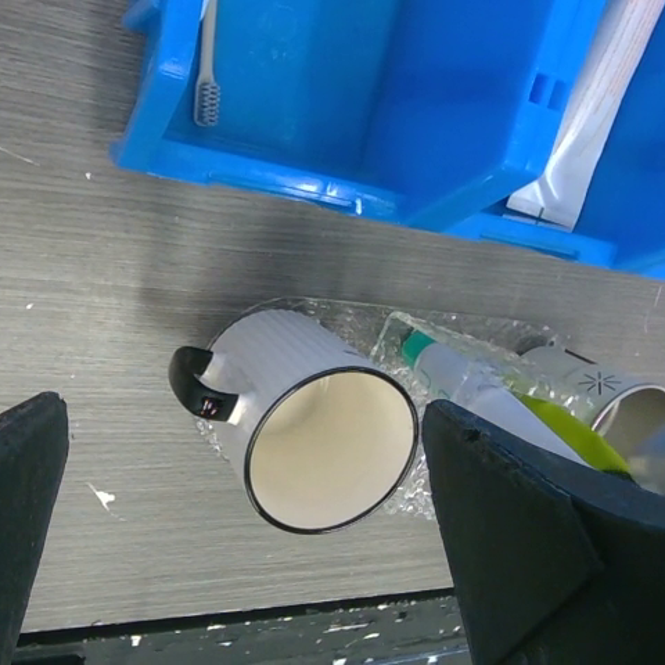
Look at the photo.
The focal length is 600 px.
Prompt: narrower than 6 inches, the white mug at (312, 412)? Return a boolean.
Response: true

